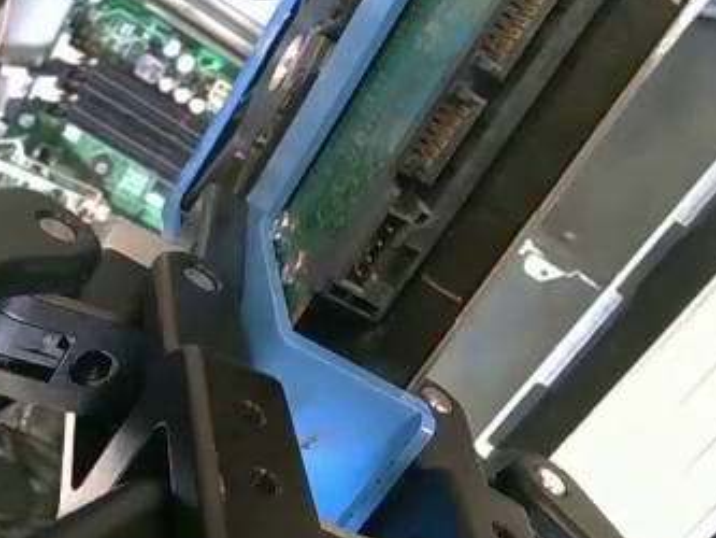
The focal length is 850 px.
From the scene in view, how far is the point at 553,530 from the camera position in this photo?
0.372 feet

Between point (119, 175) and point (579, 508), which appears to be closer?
point (579, 508)

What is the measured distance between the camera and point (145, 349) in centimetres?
10.6

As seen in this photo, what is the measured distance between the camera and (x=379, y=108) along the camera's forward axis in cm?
13.4

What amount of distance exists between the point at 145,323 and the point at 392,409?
3.6 centimetres

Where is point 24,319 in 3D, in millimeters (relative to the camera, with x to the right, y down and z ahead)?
(-40, 6, 97)

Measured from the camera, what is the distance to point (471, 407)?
1.224 feet

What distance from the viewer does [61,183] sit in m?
0.420

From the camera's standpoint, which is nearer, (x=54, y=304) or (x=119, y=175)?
(x=54, y=304)

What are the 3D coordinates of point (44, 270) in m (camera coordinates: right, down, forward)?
(-0.037, 0.000, 0.098)

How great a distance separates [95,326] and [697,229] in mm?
263

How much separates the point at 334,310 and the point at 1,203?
51 mm

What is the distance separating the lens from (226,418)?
0.085 metres

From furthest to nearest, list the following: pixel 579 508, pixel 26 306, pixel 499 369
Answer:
1. pixel 499 369
2. pixel 579 508
3. pixel 26 306

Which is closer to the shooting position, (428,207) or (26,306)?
(26,306)

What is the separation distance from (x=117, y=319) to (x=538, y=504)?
0.060 metres

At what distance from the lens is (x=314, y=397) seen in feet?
0.379

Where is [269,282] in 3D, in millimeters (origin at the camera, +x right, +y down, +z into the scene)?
(-13, 2, 125)

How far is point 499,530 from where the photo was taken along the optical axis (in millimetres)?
99

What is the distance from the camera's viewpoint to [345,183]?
5.26 inches

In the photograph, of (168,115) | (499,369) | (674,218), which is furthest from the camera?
(168,115)

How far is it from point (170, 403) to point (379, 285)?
0.045m

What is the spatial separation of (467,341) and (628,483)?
221mm
